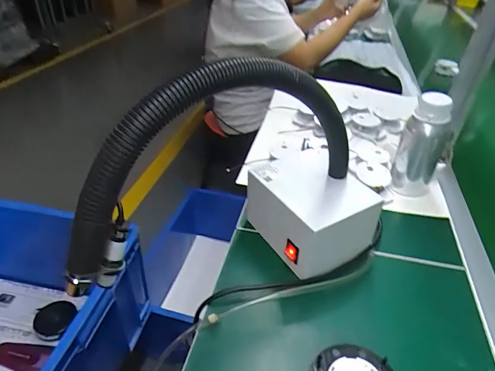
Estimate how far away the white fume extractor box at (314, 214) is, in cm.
52.9
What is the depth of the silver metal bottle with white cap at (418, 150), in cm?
62.9
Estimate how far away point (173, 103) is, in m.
0.356
